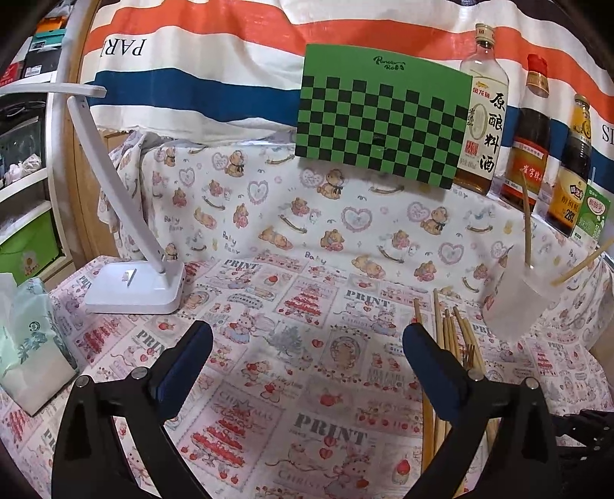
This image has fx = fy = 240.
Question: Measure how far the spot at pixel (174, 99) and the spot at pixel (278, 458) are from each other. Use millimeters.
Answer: 412

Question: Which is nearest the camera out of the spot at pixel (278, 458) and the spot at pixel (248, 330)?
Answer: spot at pixel (278, 458)

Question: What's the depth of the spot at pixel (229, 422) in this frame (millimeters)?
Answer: 129

